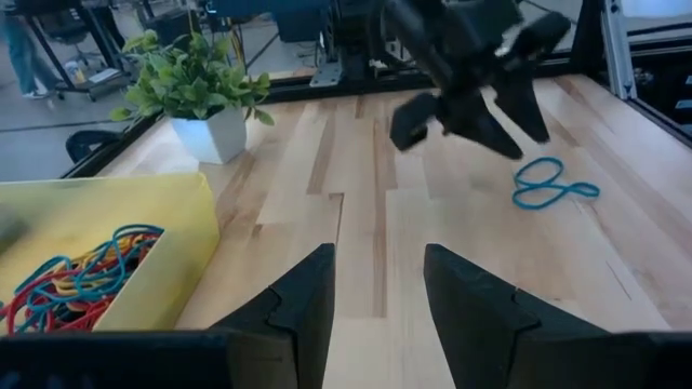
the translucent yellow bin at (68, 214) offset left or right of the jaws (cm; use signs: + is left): 30.3
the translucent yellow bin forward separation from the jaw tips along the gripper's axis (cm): 23.5
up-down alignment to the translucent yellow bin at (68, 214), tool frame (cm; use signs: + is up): -8.4
